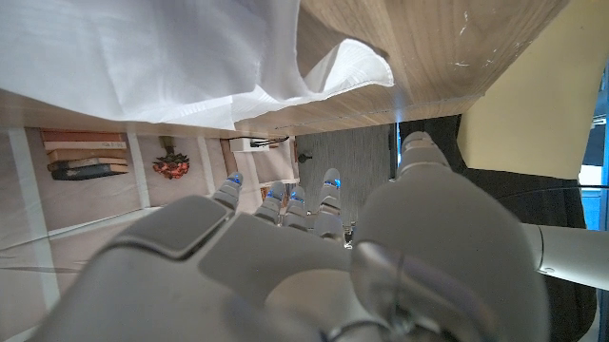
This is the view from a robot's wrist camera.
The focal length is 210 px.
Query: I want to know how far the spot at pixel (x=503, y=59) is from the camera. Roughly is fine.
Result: 23 cm.
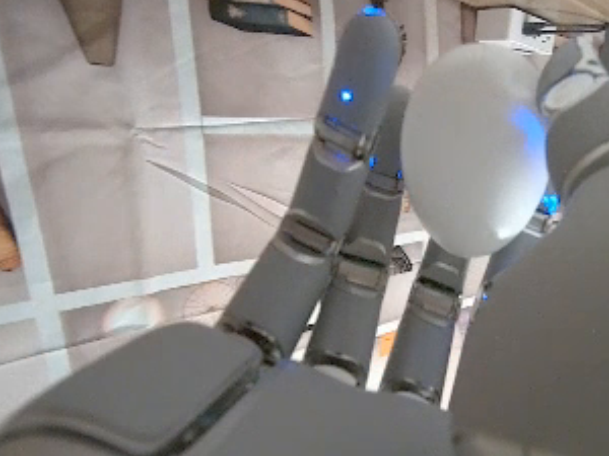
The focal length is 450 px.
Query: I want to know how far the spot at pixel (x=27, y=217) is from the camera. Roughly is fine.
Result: 50 cm.
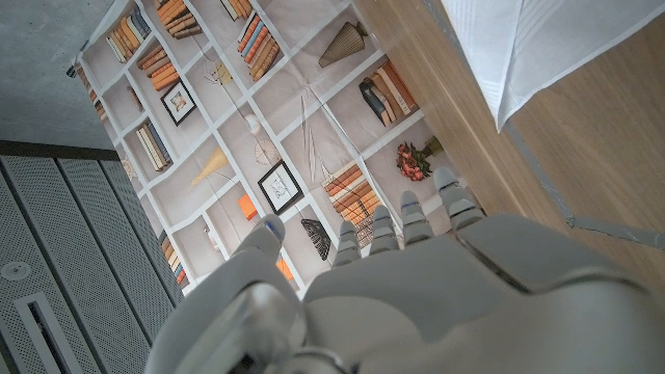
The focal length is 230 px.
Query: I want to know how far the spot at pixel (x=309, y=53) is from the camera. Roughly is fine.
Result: 60 cm.
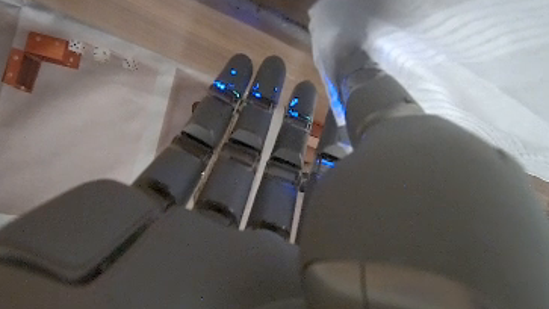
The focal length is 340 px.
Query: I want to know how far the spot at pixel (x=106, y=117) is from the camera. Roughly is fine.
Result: 37 cm.
